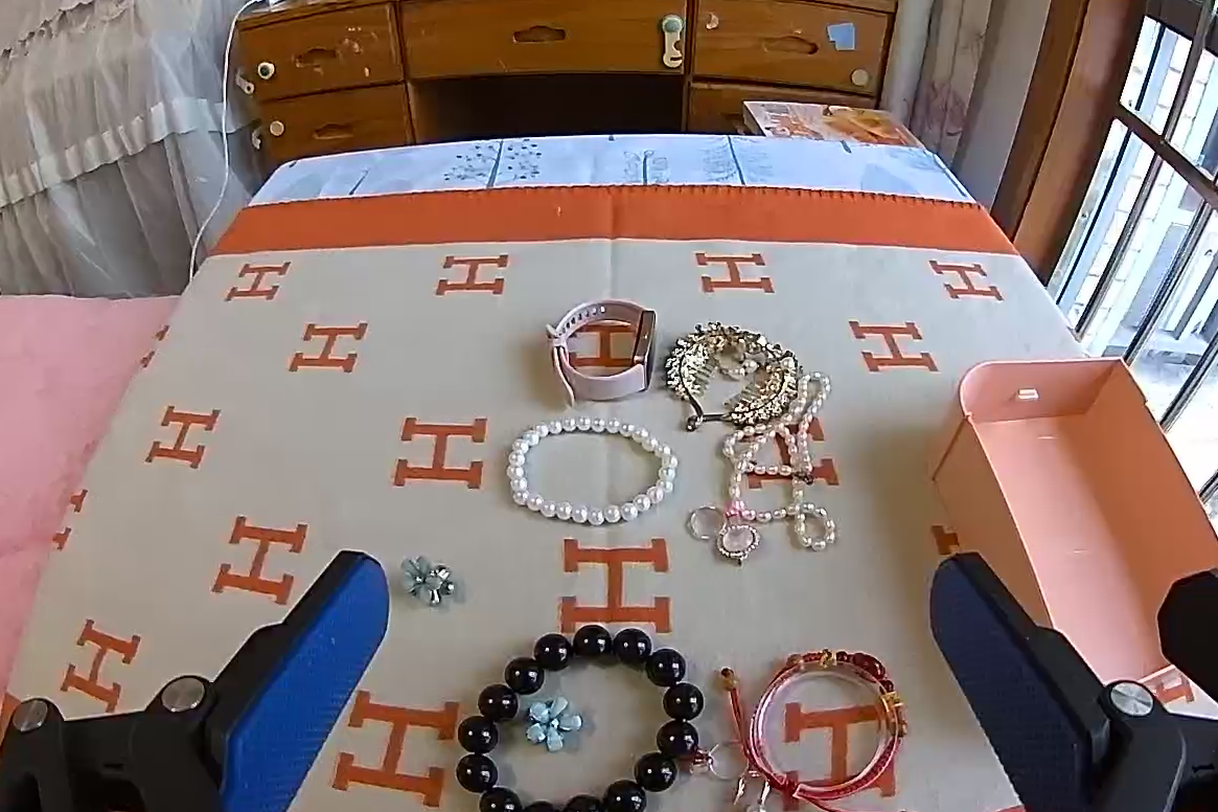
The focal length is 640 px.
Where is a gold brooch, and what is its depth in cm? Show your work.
Pixel: (717, 348)
Endpoints: (665, 379), (801, 370)
Size in pixels = √((801 − 665)² + (379 − 370)²) = 136 px
Actual size ≈ 7.4 cm
Distance from the camera = focal length × actual size ÷ size in pixels = 640 × 7.4 ÷ 136 = 34.8 cm
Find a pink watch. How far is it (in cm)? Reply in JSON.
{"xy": [601, 311], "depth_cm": 37.7}
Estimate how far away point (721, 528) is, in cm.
28.5
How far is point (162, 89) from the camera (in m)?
0.858
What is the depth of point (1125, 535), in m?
0.272
